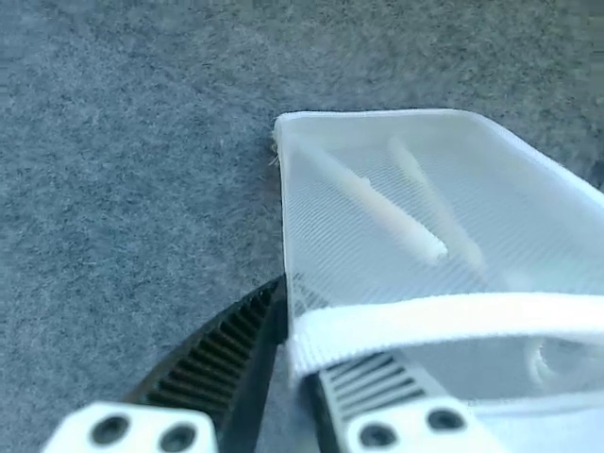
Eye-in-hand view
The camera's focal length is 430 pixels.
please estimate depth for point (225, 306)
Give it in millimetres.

253

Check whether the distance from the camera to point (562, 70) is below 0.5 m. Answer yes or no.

yes

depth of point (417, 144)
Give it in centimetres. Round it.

26

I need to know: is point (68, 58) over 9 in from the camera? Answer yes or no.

yes

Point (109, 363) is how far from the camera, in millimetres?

247

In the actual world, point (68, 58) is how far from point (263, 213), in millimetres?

181

